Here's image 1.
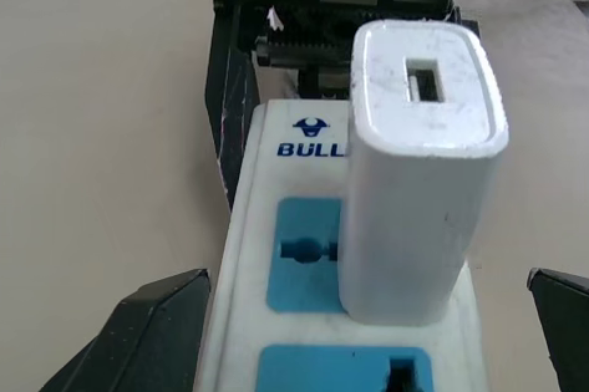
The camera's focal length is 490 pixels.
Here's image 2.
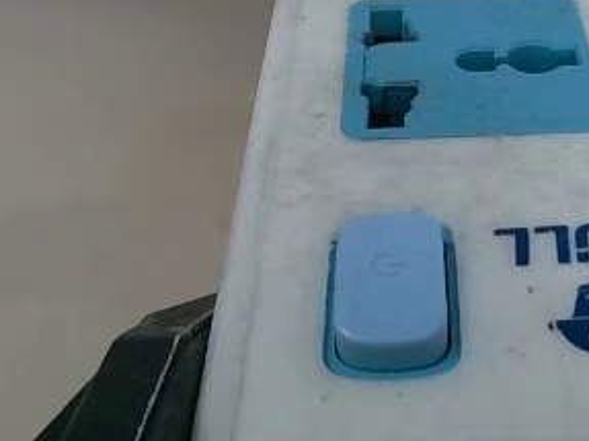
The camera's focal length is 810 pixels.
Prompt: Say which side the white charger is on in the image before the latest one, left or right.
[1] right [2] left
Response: [1] right

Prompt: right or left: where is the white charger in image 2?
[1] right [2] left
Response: [1] right

